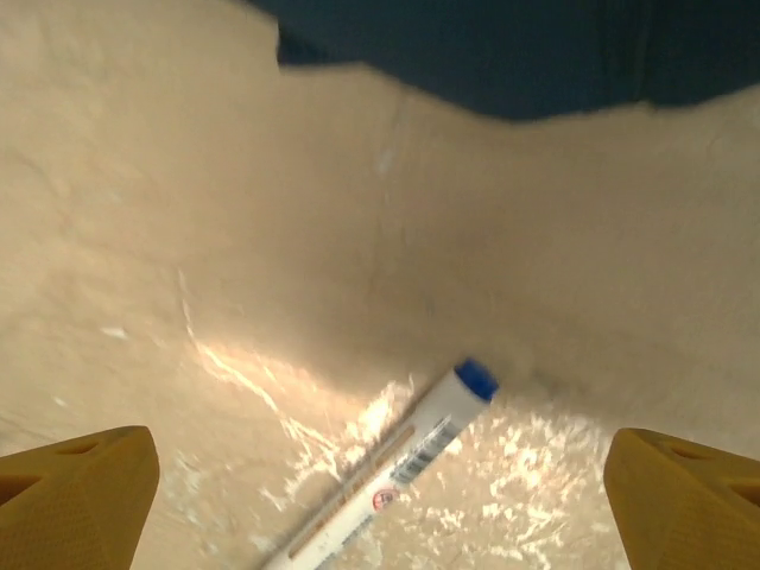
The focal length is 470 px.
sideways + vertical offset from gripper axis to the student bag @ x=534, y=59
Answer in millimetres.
It's 41 mm to the right and 70 mm up.
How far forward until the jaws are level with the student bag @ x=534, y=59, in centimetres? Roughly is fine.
Around 7 cm forward.
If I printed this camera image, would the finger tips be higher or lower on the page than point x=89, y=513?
The finger tips are higher in the camera image.
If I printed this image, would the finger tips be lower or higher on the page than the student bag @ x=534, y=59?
The finger tips are lower in the image.
